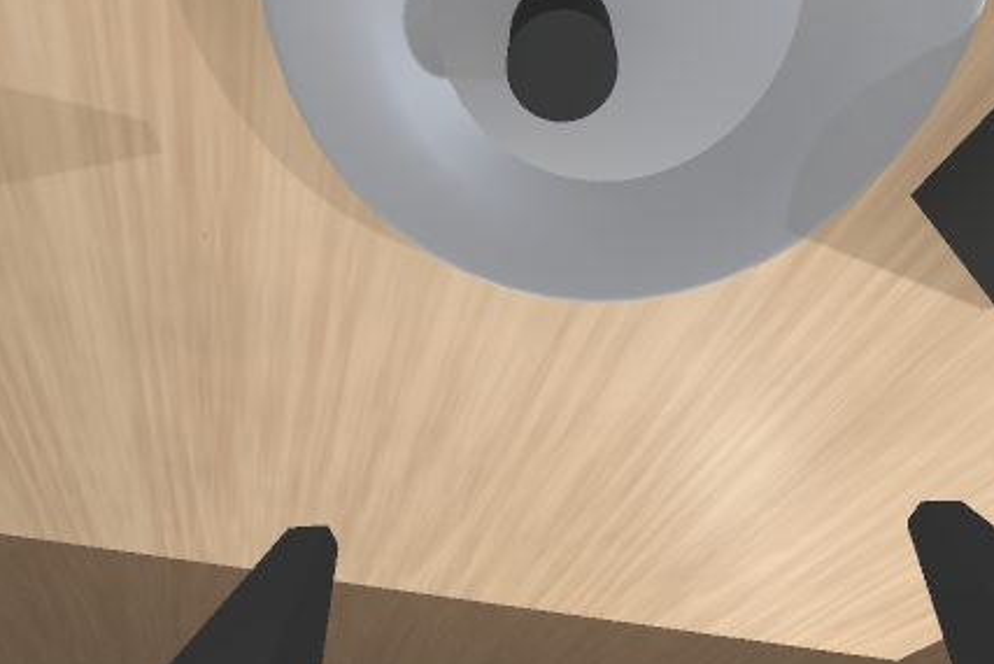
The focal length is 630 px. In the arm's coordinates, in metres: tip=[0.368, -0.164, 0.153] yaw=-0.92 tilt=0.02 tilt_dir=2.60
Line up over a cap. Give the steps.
Cap: pixel (562, 52)
Going straight down, the gripper lands at: (587, 161)
Gap right in the picture ≈ -0.008 m
Gap up in the picture ≈ 0.045 m
Picture right, in the arm's axes = (cos(yaw), sin(yaw)) = (cos(-0.92), sin(-0.92)) = (0.606, -0.796)
Picture up, in the arm's axes = (-sin(yaw), cos(yaw)) = (0.796, 0.606)
Move = gap right × picture right + gap up × picture up = -0.008 × (0.606, -0.796) + 0.045 × (0.796, 0.606) = (0.031, 0.034) m
Target = tip + move = (0.368, -0.164) + (0.031, 0.034) = (0.399, -0.130) m
Length of the move = √(0.031² + 0.034²) = 0.046 m
Lined up to begin with (within 0.02 m)? 0.046 ≥ 0.02, so no
